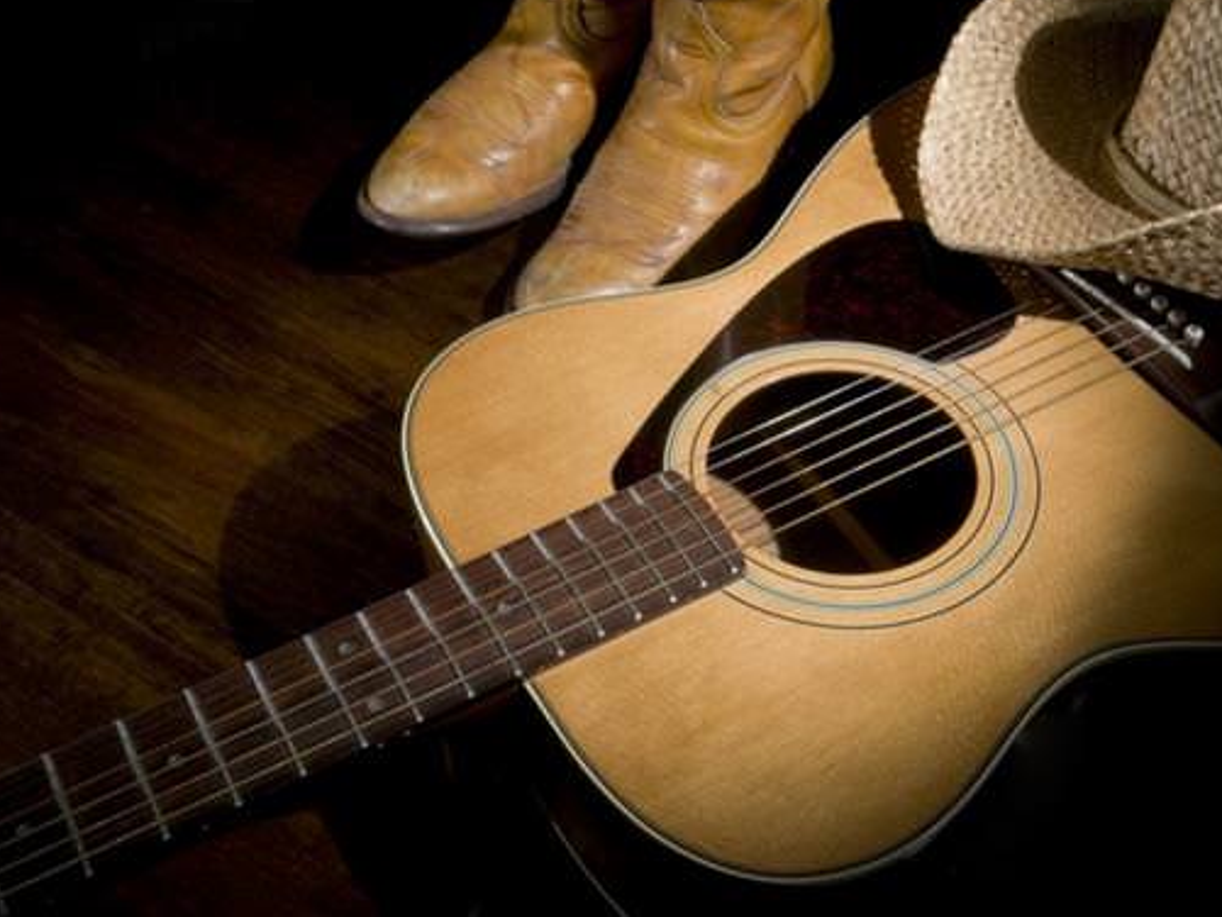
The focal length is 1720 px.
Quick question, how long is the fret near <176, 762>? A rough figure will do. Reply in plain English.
close to 4cm
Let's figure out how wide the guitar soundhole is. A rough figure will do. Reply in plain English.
It's about 11cm across.
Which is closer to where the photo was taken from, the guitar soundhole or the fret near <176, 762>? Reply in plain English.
The fret is closer.
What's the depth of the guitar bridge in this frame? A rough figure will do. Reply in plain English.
It's 71cm away.
